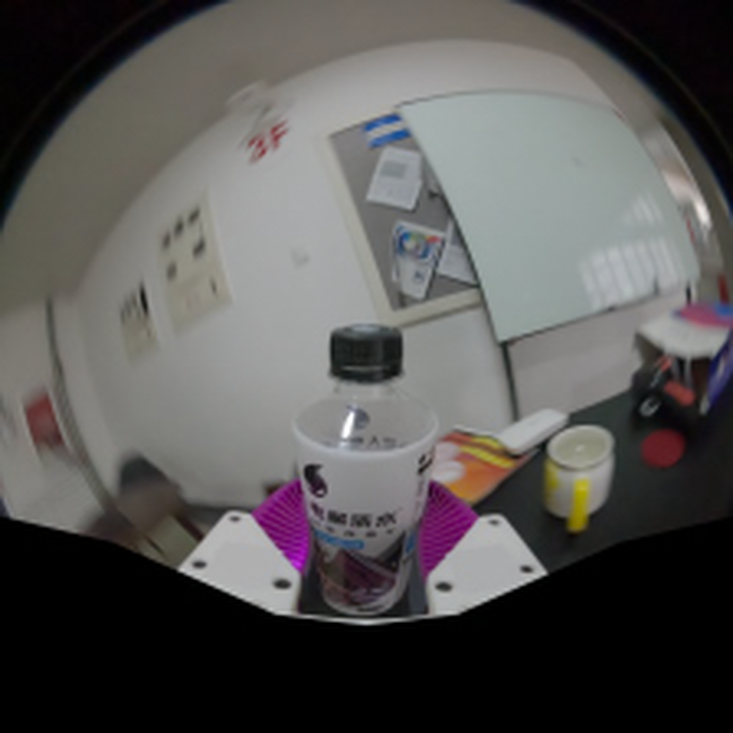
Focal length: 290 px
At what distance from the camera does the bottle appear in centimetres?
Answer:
roughly 9.1 cm
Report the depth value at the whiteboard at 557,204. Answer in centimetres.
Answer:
roughly 60.0 cm
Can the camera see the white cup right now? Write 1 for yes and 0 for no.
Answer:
1
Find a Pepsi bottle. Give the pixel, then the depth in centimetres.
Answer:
not found
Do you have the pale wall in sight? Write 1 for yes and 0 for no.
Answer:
1
